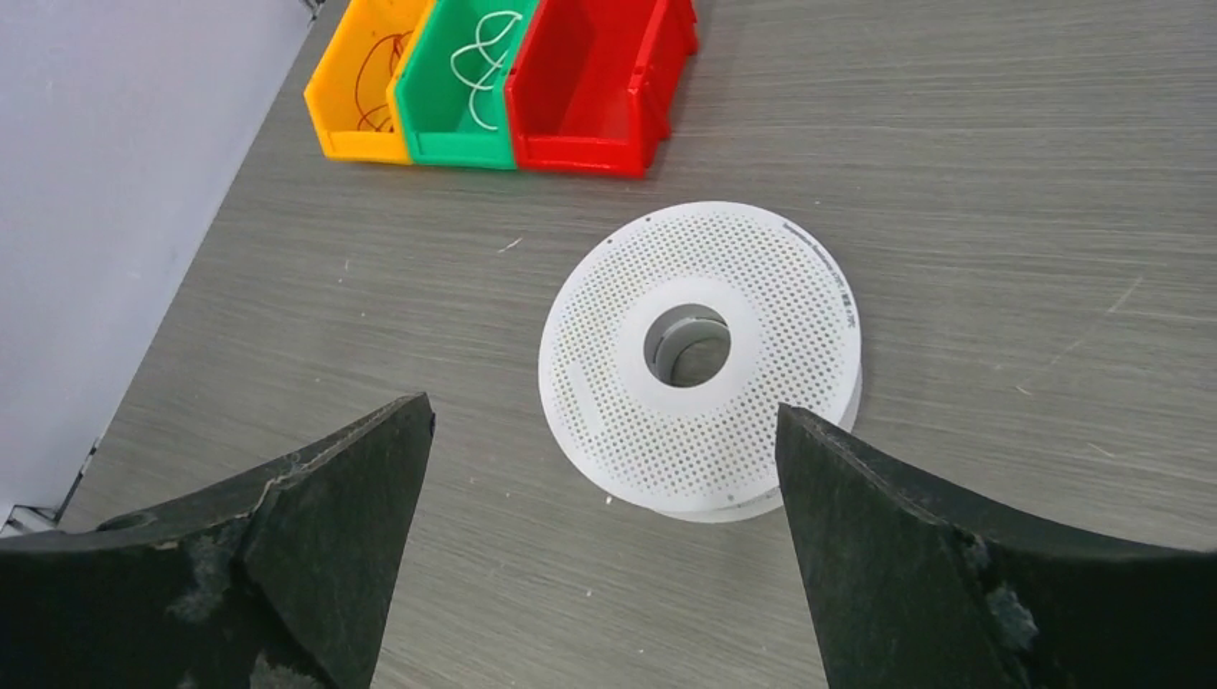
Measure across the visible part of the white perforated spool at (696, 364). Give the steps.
Physical size ≈ 19.5 cm
Opposite edges: (592, 480), (811, 238)
Apparent size = √((811 − 592)² + (480 − 238)²) = 326 px
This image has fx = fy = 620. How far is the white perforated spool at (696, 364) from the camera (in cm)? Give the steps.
Distance from the camera = focal length × physical size / apparent size = 620 × 19.5 / 326 = 37.1 cm
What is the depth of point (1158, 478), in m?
0.33
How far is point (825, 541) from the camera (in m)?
0.12
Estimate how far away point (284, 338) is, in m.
0.61
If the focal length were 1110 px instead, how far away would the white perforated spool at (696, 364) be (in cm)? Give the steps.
Distance from the camera = focal length × physical size / apparent size = 1110 × 19.5 / 326 = 66.4 cm
